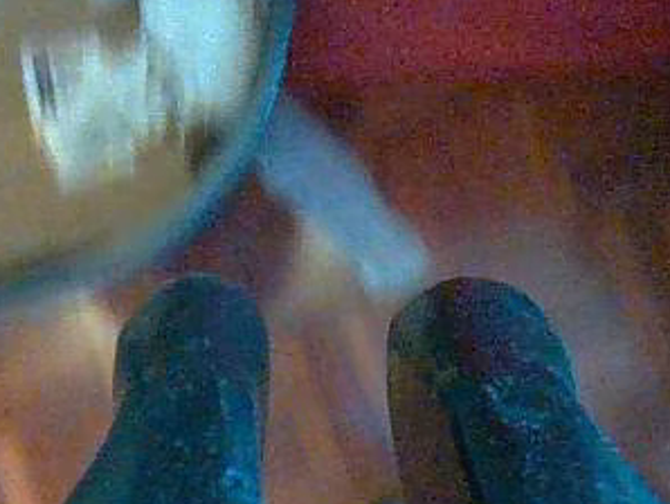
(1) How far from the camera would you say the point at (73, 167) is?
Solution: Relative to the camera, the point at (73, 167) sits at a depth of 17.6in.
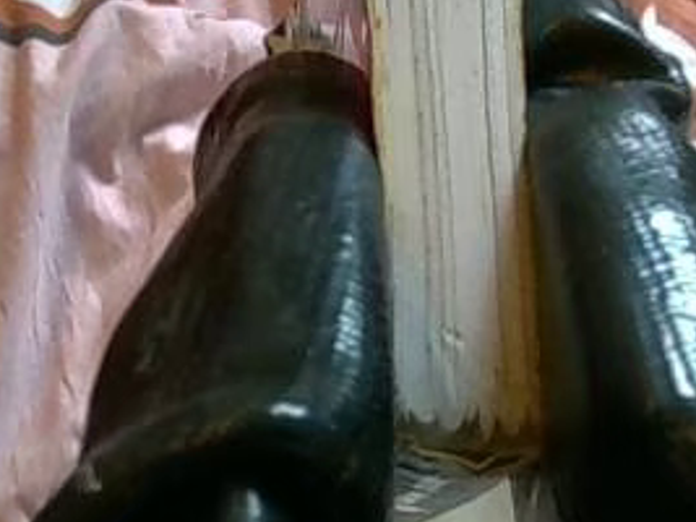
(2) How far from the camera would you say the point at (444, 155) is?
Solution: Relative to the camera, the point at (444, 155) sits at a depth of 2.8in.
